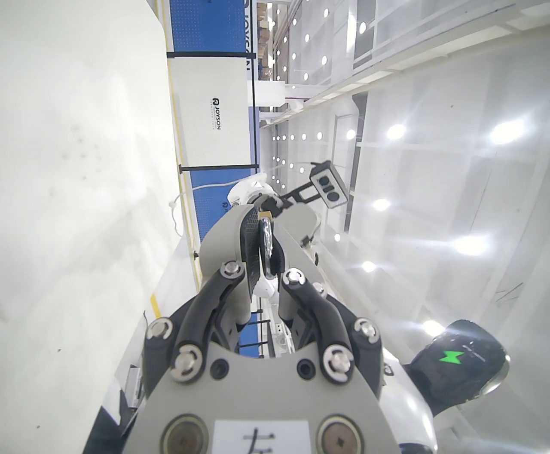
<question>Given the spot at pixel [398, 298] and the spot at pixel [212, 139], return the one closer to the camera. Use a full sentence.</question>
<answer>Of the spot at pixel [398, 298] and the spot at pixel [212, 139], the one in front from the camera's view is the spot at pixel [212, 139].</answer>
<question>Compute the depth of the spot at pixel [97, 99] in camera coordinates. Use a full sentence.</question>
<answer>From where the picture was taken, the spot at pixel [97, 99] is about 0.25 meters away.</answer>
<question>By how much does the camera's distance to the spot at pixel [275, 111] exceed its distance to the spot at pixel [204, 74]? Use a full sentence.</question>
<answer>How much farther the spot at pixel [275, 111] is than the spot at pixel [204, 74] from the camera: 8.92 meters.</answer>
<question>0.19 meters — is the spot at pixel [118, 198] closer than that to the camera? Write 1 for yes and 0 for no.</question>
<answer>0</answer>
<question>what is distance of the spot at pixel [141, 140] to the camera
Use a full sentence.</question>
<answer>The distance between the lens and the spot at pixel [141, 140] is 0.38 meters.</answer>
